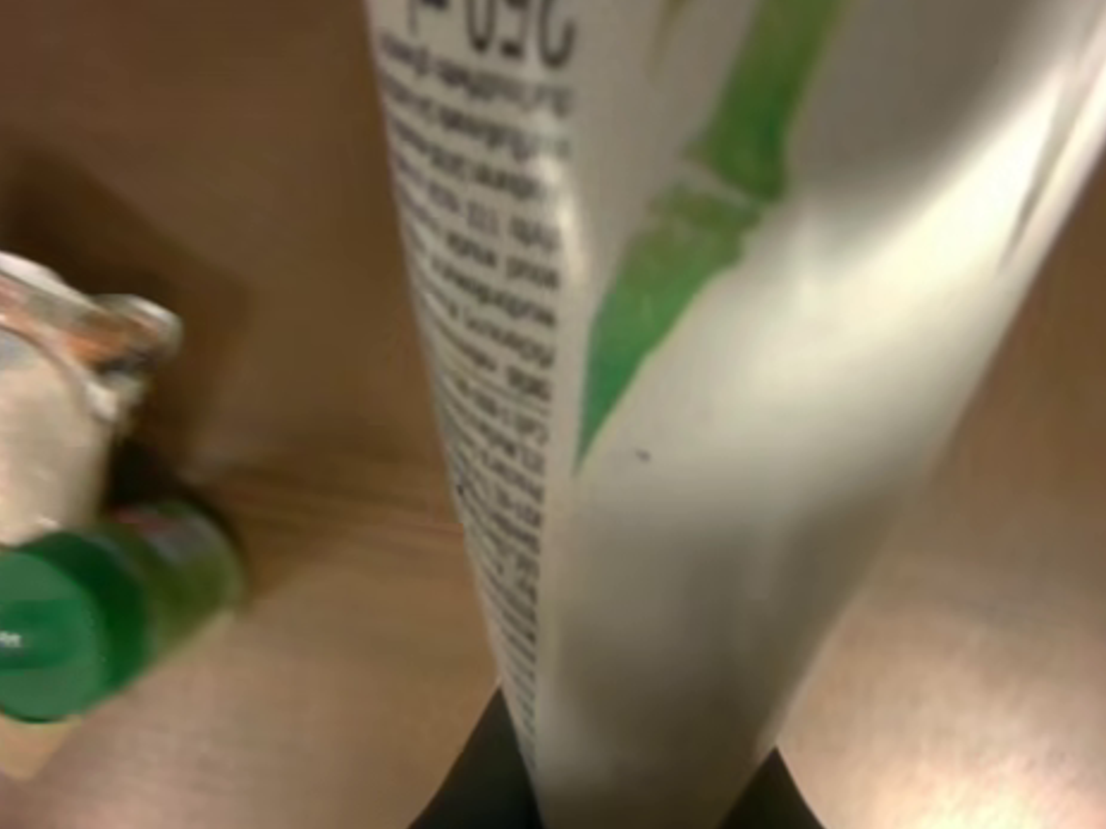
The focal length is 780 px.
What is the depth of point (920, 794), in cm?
31.3
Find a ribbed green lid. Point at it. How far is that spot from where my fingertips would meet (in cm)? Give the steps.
Where the fingertips would meet: at (607, 700), depth ≈ 9.5 cm
Ribbed green lid: at (46, 641), depth ≈ 27.1 cm
Ahead = object depth − fingertip depth = 27.1 − 9.5 = 17.6 cm
Right of the fingertips ≈ -19.8 cm
Down from the fingertips ≈ 4.5 cm
Straight-line distance = √(ahead² + right² + down²) = √(17.6² + (-19.8)² + 4.5²) = 26.9 cm
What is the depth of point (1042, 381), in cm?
28.9
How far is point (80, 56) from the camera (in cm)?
33.4
